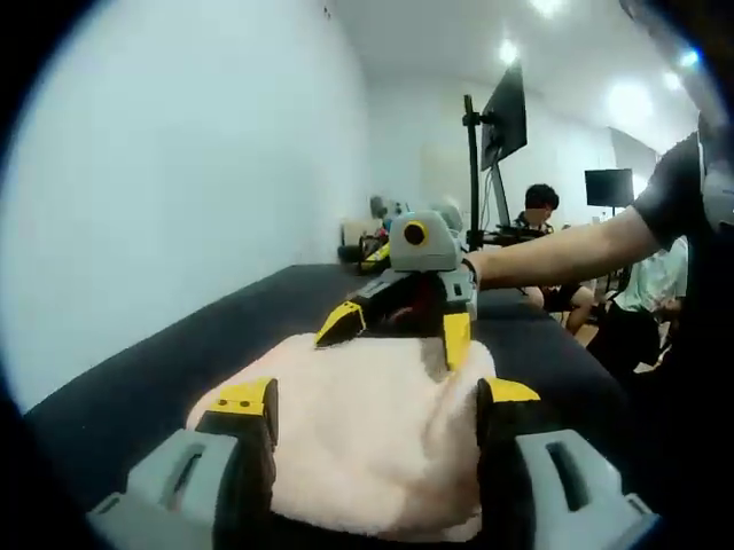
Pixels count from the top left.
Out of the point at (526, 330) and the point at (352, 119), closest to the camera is the point at (526, 330).
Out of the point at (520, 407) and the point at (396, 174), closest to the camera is the point at (520, 407).
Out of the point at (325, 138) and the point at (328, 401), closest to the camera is the point at (328, 401).
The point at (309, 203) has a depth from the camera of 98.0 centimeters.
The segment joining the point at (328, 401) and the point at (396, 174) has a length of 238.2 centimeters.
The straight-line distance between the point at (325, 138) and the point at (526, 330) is 121.6 centimeters.
